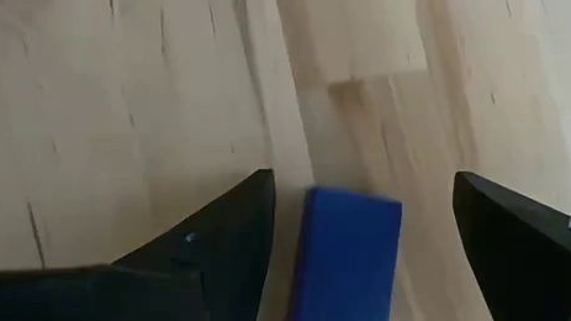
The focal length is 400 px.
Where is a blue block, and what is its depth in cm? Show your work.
Location: (343, 285)
Edge pixels: (298, 262), (394, 274)
Span in the image = sqrt((394 - 298)^2 + (274 - 262)^2) = 97 px
Real span: about 2.4 cm
Distance = focal length * real span / span in the image = 400 * 2.4 / 97 = 9.9 cm
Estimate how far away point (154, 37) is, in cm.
11.2
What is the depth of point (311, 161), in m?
0.116
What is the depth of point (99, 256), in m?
0.100
